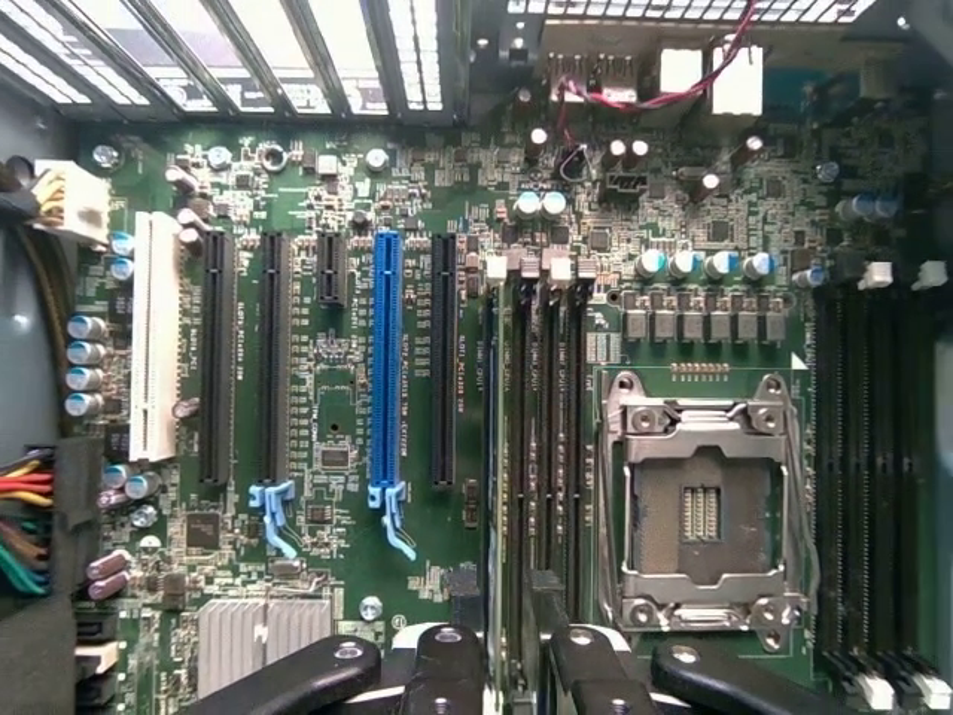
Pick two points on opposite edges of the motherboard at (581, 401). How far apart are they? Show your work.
Physical size ≈ 32.2 cm
Endpoints: (75, 418), (928, 391)
Size in pixels = sqrt((928 - 75)^2 + (418 - 391)^2) = 853 px
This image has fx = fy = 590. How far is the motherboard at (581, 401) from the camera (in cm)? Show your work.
Distance from the camera = focal length * physical size / size in pixels = 590 * 32.2 / 853 = 22.3 cm
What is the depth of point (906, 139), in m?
0.227
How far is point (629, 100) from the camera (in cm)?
20.7
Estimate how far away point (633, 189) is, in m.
0.212
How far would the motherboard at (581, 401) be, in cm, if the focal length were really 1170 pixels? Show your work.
Distance from the camera = focal length * physical size / size in pixels = 1170 * 32.2 / 853 = 44.2 cm
